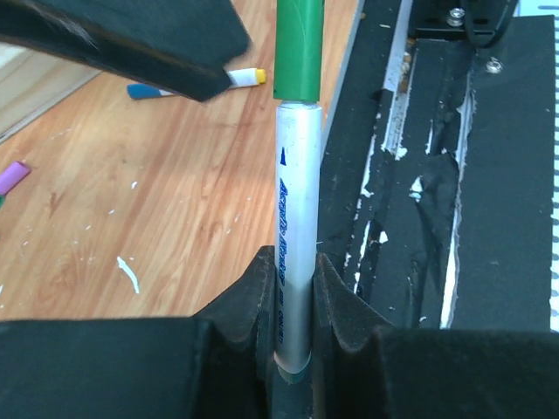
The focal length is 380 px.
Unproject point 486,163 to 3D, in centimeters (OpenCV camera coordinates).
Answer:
(13.3, -3.0, 23.5)

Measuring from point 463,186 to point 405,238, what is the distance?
0.050 m

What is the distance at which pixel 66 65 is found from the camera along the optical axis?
0.339 m

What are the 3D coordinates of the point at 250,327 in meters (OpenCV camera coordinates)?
(-0.006, 0.023, 0.073)

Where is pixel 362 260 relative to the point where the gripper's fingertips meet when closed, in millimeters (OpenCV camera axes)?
(45, 12, 85)

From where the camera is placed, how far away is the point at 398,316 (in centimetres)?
21.6

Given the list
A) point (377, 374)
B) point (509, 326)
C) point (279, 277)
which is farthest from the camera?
point (509, 326)

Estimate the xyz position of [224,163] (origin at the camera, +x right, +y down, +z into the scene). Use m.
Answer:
(-0.041, -0.034, 0.287)

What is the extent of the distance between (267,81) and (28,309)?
248 millimetres

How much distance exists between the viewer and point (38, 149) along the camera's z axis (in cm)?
34.0

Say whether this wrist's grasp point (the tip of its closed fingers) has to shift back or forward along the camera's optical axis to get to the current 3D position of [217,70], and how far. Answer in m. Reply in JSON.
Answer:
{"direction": "back", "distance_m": 0.064}

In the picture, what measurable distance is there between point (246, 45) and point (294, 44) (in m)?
0.014

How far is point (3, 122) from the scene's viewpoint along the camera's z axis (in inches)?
13.46

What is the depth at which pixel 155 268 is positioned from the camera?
0.872 feet

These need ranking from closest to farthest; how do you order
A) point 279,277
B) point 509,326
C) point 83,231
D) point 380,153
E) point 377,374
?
1. point 377,374
2. point 279,277
3. point 509,326
4. point 380,153
5. point 83,231

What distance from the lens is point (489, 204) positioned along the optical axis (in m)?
0.225

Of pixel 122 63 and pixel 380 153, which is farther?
pixel 380 153

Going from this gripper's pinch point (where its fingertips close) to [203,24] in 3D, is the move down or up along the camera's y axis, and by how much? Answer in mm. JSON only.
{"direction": "up", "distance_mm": 59}

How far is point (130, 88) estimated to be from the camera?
0.329 m

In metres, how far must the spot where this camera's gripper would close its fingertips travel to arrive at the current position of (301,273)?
0.038

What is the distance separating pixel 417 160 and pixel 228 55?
19.7 cm

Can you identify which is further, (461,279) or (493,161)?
(493,161)

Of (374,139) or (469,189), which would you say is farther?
(374,139)

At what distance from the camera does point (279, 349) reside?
4.75 inches

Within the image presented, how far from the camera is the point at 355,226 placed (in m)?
0.243

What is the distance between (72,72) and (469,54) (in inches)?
13.18

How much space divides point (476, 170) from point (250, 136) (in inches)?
6.37
